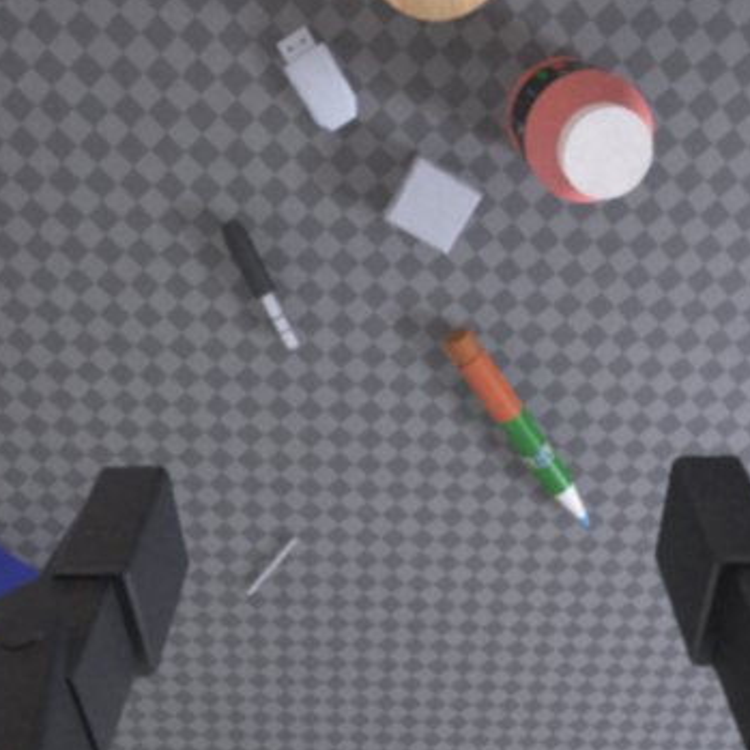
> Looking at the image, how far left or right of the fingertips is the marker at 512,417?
5.0cm to the right, more or less.
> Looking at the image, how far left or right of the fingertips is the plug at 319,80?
3.9cm to the left, more or less.
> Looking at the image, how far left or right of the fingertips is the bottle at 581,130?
5.6cm to the right, more or less.
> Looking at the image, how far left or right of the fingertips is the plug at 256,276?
7.3cm to the left, more or less.
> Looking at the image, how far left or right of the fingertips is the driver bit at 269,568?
8.2cm to the left, more or less.
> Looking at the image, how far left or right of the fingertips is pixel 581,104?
5.9cm to the right, more or less.
